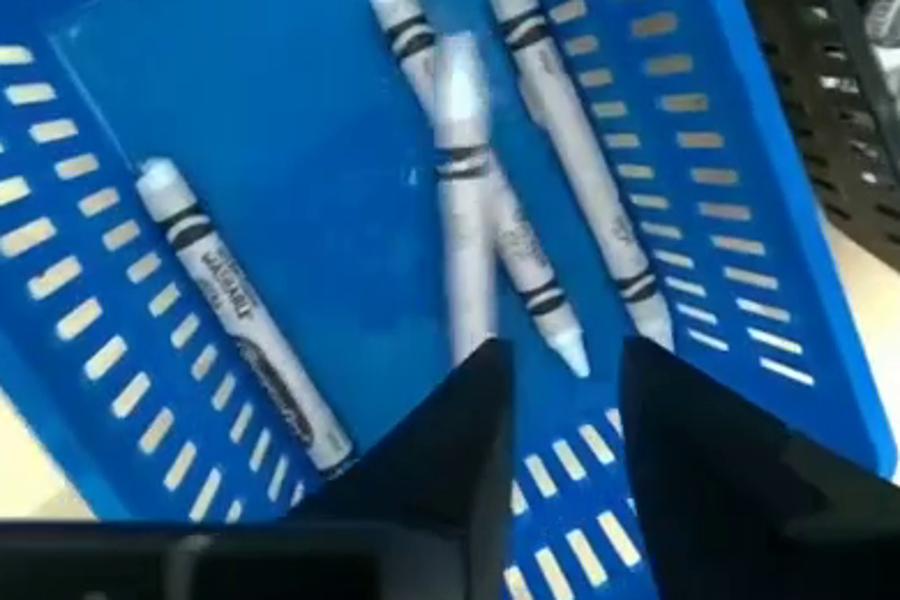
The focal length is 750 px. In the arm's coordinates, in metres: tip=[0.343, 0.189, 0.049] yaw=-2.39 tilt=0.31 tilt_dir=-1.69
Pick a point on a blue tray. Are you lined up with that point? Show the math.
Blue tray: pixel (42, 24)
Spot straight below the gripper: (501, 288)
Error right in the image ≈ -0.081 m
Error up in the image ≈ 0.051 m
Image right, in the arm's axes = (cos(yaw), sin(yaw)) = (cos(-2.39), sin(-2.39)) = (-0.731, -0.683)
Image up, in the arm's axes = (-sin(yaw), cos(yaw)) = (0.683, -0.731)
Move = error right × image right + error up × image up = -0.081 × (-0.731, -0.683) + 0.051 × (0.683, -0.731) = (0.094, 0.018) m
New position = tip + move = (0.343, 0.189) + (0.094, 0.018) = (0.437, 0.207) m
Distance to move = √(0.094² + 0.018²) = 0.096 m
Lined up (within 0.02 m)? 0.096 ≥ 0.02, so no
